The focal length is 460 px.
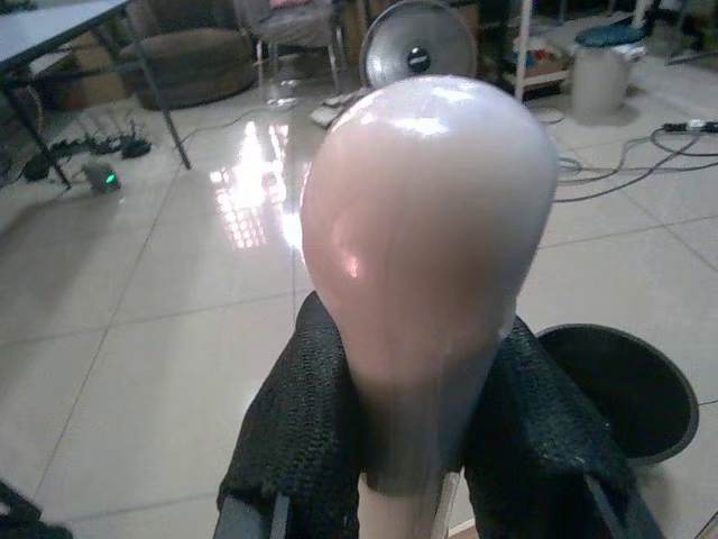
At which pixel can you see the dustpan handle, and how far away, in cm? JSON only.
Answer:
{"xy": [427, 257], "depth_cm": 6.2}

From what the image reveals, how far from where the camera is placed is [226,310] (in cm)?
114.7

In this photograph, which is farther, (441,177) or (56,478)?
(56,478)

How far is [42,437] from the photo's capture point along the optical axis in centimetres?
94.4

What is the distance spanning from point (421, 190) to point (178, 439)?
3.178ft

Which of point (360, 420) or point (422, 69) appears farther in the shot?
point (422, 69)

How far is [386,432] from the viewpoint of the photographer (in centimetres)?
6.7

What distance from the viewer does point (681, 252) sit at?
3.512ft

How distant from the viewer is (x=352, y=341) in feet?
0.194

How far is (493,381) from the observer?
2.41 inches

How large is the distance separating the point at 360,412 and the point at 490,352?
0.021 meters

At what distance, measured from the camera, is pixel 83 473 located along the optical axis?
87.1 cm

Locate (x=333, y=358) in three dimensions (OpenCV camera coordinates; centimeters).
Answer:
(-0.4, 1.3, 6.6)

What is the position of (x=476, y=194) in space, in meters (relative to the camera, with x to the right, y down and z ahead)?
(0.015, -0.010, 0.062)

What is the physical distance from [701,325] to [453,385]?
108.8 cm

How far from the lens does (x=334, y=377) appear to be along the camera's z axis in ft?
0.212

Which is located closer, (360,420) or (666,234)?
(360,420)
